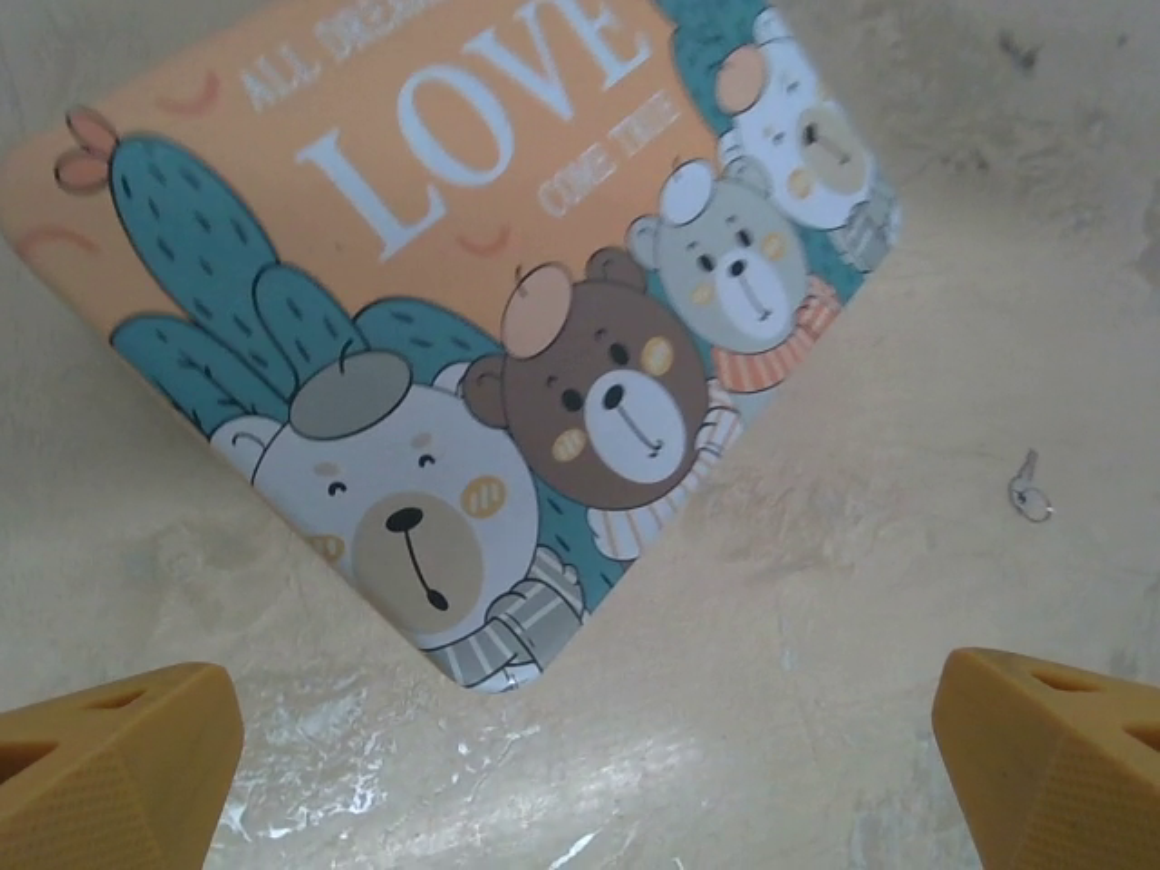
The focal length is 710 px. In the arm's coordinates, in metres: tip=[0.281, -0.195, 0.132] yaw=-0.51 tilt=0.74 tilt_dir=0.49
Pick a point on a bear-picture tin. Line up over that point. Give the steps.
Bear-picture tin: at (464, 267)
Going straight down, the gripper lands at: (474, 641)
Offset right in the image ≈ -0.005 m
Offset up in the image ≈ 0.073 m
Image right, in the arm's axes = (cos(yaw), sin(yaw)) = (cos(-0.51), sin(-0.51)) = (0.873, -0.488)
Image up, in the arm's axes = (-sin(yaw), cos(yaw)) = (0.488, 0.873)
Move = offset right × image right + offset up × image up = -0.005 × (0.873, -0.488) + 0.073 × (0.488, 0.873) = (0.031, 0.066) m
Target = tip + move = (0.281, -0.195) + (0.031, 0.066) = (0.312, -0.129) m
Length of the move = √(0.031² + 0.066²) = 0.073 m
Lined up already (within 0.02 m)? 0.073 ≥ 0.02, so no
